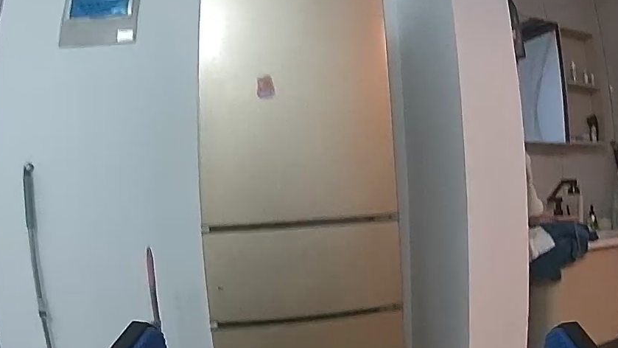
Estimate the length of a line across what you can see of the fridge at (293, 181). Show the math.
Real span ≈ 51.7 cm
Edges: (200, 187), (395, 175)
Span in the image = √((395 - 200)² + (187 - 175)²) = 195 px
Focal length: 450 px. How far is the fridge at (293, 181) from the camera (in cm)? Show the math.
Distance = focal length × real span / span in the image = 450 × 51.7 / 195 = 119.3 cm
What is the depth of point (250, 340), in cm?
110.2
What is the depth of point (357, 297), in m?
1.185
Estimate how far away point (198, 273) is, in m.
1.557
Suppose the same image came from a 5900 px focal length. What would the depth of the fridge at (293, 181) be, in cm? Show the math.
Distance = focal length × real span / span in the image = 5900 × 51.7 / 195 = 1564.3 cm
